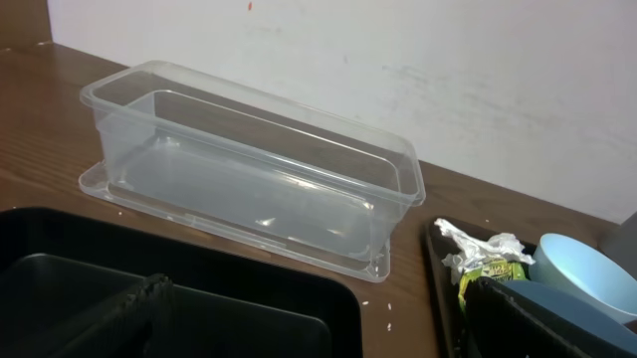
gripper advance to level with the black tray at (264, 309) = 12 centimeters
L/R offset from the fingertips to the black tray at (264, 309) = 5 centimeters left
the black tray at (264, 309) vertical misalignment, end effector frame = 14 centimeters down
